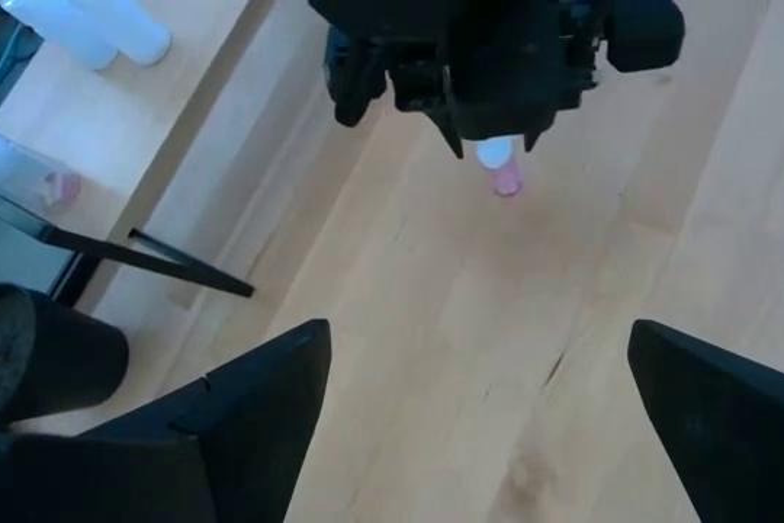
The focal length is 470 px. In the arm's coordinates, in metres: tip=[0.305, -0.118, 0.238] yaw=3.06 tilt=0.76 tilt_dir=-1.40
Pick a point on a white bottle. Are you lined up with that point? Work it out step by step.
White bottle: pixel (132, 31)
Where the gripper would land if lowered vertically: (533, 417)
Error right in the picture ~ -0.245 m
Error up in the picture ~ 0.250 m
Picture right, in the arm's axes = (cos(yaw), sin(yaw)) = (cos(3.06), sin(3.06)) = (-0.997, 0.082)
Picture up, in the arm's axes = (-sin(yaw), cos(yaw)) = (-0.082, -0.997)
Move = error right * picture right + error up * picture up = -0.245 * (-0.997, 0.082) + 0.250 * (-0.082, -0.997) = (0.224, -0.269) m
Goal = tip + move = (0.305, -0.118) + (0.224, -0.269) = (0.529, -0.387) m
Length of the move = sqrt(0.224**2 + (-0.269)**2) = 0.350 m
Lined up (within 0.02 m)? 0.350 >= 0.02, so no
